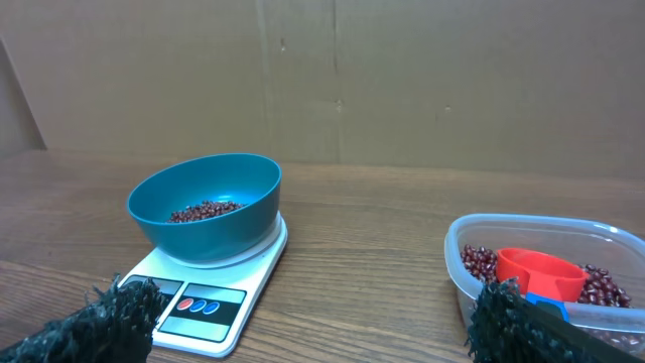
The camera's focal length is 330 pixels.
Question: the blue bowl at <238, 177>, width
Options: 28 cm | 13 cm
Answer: 13 cm

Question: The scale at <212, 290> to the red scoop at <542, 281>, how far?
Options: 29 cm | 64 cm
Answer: 29 cm

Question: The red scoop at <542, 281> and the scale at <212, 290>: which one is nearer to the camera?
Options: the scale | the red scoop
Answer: the red scoop

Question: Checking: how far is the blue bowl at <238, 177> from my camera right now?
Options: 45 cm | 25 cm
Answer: 45 cm

